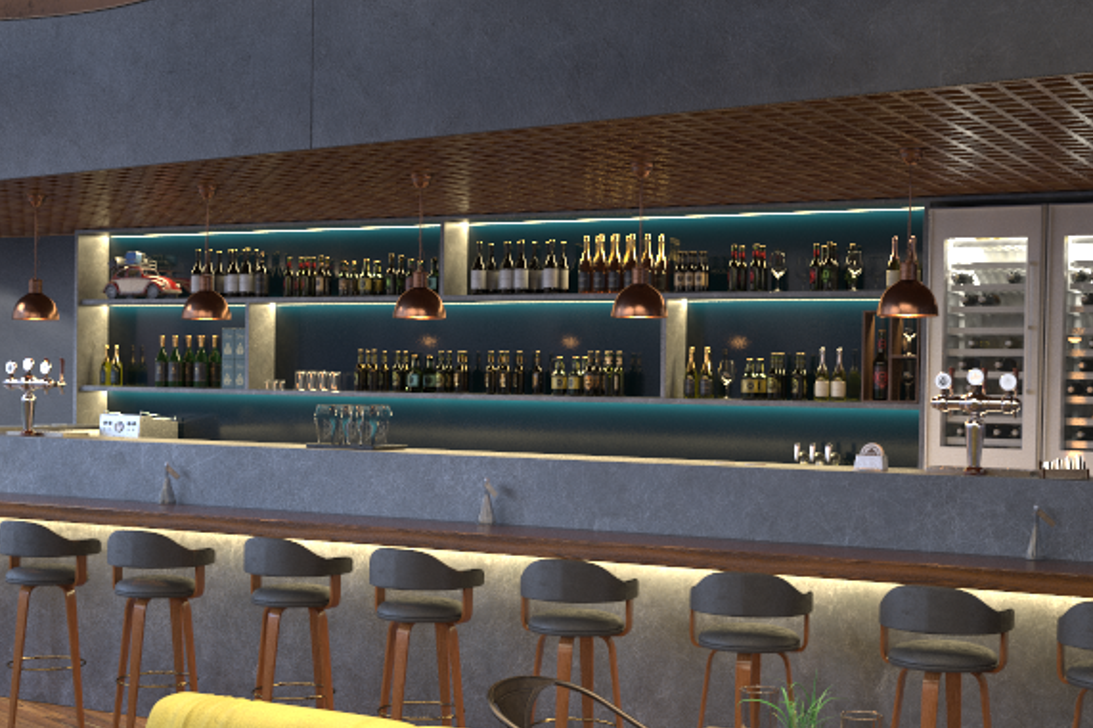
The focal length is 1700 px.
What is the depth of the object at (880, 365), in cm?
883.8
